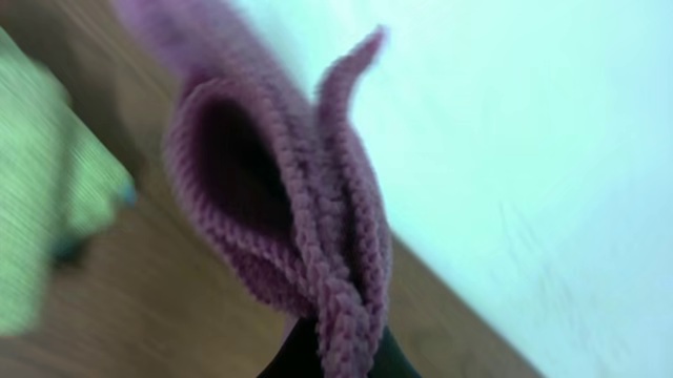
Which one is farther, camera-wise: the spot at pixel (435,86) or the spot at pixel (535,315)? the spot at pixel (535,315)
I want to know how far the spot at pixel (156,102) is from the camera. about 28.8 cm
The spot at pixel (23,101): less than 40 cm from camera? yes
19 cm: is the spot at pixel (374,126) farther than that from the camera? yes
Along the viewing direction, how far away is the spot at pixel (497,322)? about 62.4 cm
